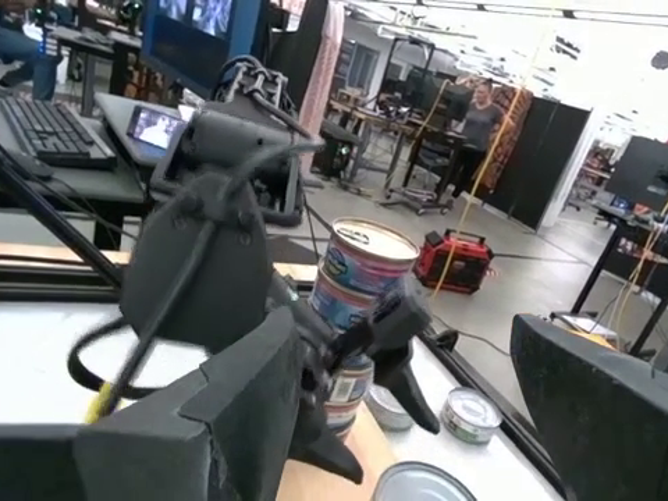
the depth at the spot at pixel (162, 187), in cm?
In this image, the depth of the spot at pixel (162, 187) is roughly 24.7 cm.
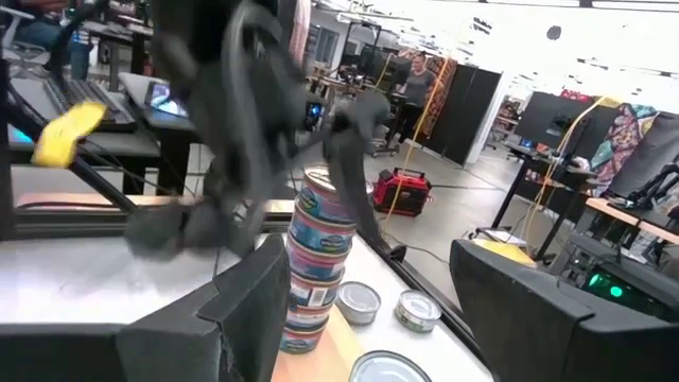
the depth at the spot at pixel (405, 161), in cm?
In this image, the depth of the spot at pixel (405, 161) is roughly 496.1 cm.
